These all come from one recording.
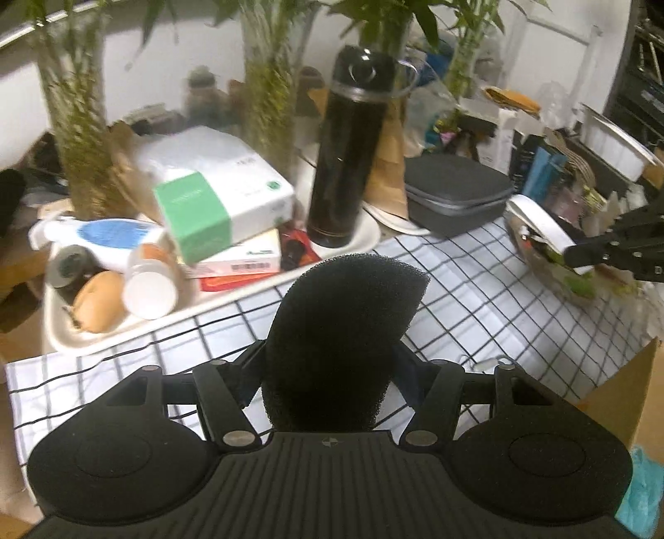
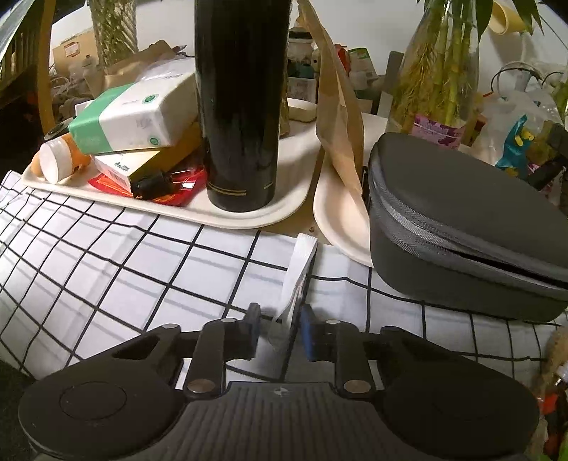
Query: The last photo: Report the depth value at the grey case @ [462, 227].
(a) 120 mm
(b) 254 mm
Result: (a)
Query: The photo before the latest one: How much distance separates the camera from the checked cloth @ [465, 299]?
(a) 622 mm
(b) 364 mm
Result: (b)
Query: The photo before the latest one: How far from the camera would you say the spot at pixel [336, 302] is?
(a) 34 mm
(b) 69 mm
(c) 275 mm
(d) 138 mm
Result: (d)
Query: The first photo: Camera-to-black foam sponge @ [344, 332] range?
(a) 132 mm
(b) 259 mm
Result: (a)
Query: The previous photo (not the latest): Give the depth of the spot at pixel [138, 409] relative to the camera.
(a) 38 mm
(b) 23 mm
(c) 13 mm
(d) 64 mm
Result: (d)
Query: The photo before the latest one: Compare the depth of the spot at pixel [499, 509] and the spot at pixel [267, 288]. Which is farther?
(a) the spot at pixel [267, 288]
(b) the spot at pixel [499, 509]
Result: (a)
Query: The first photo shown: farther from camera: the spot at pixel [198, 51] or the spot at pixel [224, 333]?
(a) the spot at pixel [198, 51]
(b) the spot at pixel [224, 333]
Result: (a)
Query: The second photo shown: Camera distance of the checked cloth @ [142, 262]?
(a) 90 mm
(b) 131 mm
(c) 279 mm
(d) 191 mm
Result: (d)
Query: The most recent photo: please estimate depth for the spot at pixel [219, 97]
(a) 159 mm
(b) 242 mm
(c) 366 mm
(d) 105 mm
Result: (a)
